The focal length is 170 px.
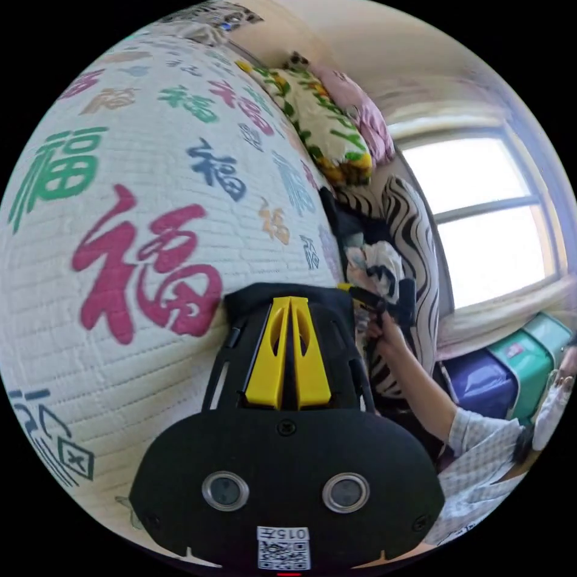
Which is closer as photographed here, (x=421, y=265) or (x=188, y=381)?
(x=188, y=381)

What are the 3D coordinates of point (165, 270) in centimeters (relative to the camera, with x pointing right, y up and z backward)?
(-9.0, 1.4, -10.6)

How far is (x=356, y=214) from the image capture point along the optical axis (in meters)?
0.632

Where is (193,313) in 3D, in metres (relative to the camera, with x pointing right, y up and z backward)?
(-0.073, -0.019, -0.119)

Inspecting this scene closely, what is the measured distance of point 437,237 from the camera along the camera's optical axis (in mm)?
852

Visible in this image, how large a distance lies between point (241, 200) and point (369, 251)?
1.533 ft

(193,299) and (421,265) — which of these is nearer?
(193,299)

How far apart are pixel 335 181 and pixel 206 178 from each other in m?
0.885

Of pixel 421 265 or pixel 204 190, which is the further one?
pixel 421 265

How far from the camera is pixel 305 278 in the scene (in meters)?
0.287

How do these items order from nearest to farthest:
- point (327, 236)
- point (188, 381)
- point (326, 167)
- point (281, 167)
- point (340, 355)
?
point (340, 355)
point (188, 381)
point (281, 167)
point (327, 236)
point (326, 167)

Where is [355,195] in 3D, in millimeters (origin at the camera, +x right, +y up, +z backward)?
(355, 500, -797)

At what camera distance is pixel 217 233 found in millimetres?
153

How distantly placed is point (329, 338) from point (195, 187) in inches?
6.98

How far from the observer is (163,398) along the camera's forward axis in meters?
0.082

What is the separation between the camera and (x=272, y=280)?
0.210 m

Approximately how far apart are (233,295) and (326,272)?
0.271 m

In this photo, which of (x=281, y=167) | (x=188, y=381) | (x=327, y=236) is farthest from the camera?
(x=327, y=236)

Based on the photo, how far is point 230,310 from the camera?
14.3 cm

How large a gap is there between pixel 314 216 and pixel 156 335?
0.411 metres

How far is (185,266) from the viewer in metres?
0.121

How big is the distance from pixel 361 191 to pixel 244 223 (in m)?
0.876

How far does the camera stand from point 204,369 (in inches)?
4.51
